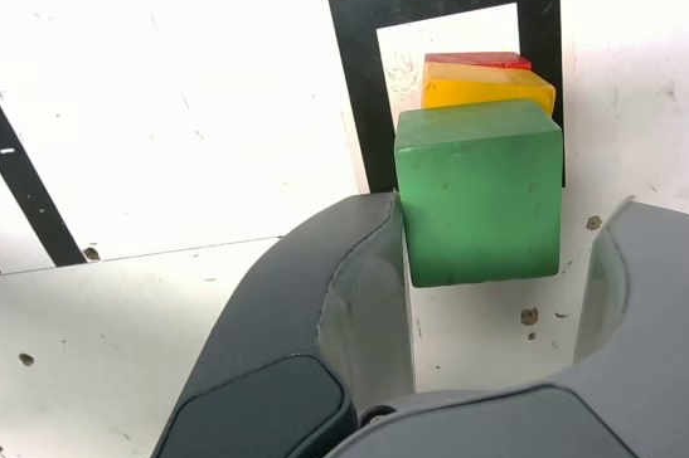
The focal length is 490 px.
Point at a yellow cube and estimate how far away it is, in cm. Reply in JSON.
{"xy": [449, 84], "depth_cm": 15.8}
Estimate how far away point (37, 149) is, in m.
0.248
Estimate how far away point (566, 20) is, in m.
0.211
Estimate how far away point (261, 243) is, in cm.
26.8
